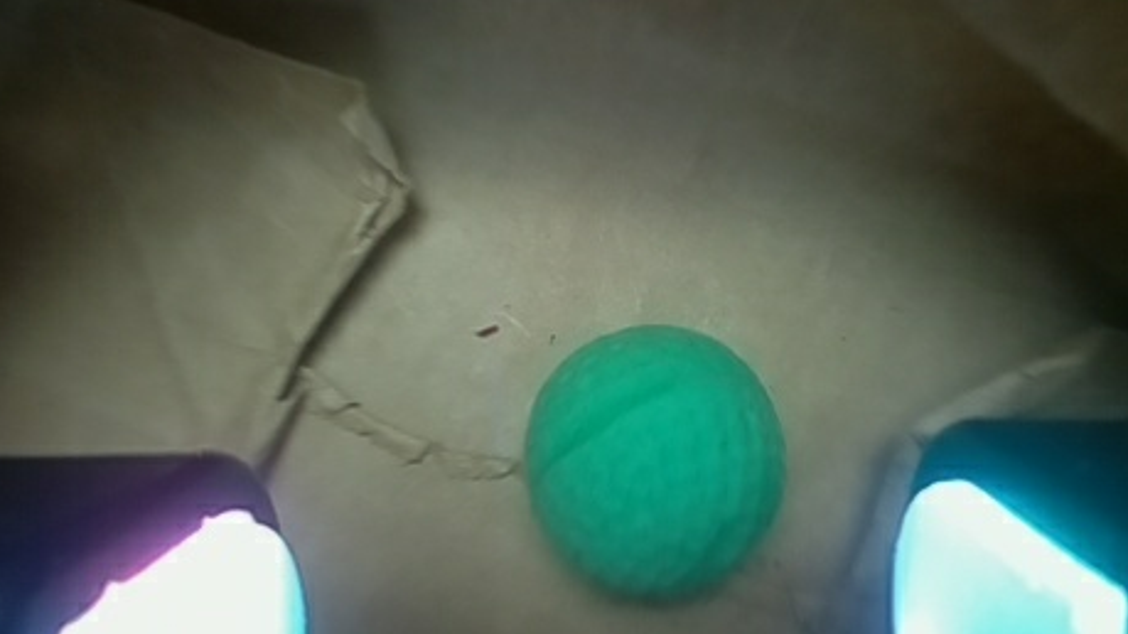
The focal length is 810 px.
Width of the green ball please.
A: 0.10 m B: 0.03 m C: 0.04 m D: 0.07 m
C

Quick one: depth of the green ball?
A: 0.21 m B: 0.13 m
B

